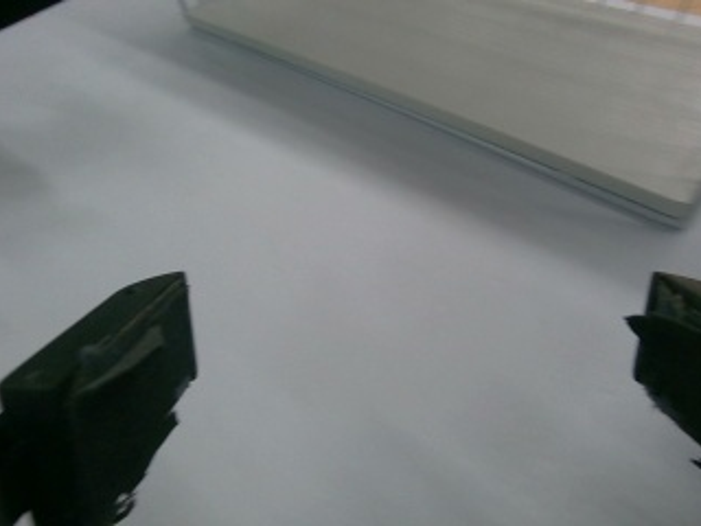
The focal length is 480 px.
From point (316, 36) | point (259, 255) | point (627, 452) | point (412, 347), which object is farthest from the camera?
point (316, 36)

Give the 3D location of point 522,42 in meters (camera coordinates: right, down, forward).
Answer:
(0.111, -0.142, 0.301)

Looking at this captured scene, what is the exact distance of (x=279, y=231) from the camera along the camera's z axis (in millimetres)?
251

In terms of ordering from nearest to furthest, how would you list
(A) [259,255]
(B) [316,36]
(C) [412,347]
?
(C) [412,347] → (A) [259,255] → (B) [316,36]

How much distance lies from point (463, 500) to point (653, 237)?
14.8 cm

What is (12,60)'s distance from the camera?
1.332 feet

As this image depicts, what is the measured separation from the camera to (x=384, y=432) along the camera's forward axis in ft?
0.594

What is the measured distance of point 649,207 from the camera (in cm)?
21.6

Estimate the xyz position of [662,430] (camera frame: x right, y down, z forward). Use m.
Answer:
(0.113, 0.061, 0.166)

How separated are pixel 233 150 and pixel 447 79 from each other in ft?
0.455

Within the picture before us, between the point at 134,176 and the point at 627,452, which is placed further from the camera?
the point at 134,176

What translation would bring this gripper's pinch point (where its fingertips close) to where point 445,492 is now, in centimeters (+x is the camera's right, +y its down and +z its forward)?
(2.0, 7.4, 5.4)

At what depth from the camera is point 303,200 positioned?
10.35 inches

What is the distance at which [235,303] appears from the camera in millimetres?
227

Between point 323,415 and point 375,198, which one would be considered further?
point 375,198

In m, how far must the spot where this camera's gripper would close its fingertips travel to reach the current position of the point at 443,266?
0.115

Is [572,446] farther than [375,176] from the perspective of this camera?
No

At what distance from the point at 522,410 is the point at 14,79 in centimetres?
43.8

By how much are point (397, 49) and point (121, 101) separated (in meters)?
0.199

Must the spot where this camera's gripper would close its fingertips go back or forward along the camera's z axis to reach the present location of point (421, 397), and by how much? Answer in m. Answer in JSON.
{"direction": "forward", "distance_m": 0.075}

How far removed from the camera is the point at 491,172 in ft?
0.837

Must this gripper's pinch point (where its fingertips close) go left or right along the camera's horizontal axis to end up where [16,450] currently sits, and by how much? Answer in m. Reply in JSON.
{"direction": "left", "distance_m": 0.055}

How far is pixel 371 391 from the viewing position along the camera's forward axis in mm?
192

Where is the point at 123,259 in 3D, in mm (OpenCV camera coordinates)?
(-118, -2, 254)

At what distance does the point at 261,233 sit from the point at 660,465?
0.654 ft

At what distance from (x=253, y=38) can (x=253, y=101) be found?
0.206ft

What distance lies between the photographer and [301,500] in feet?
0.561
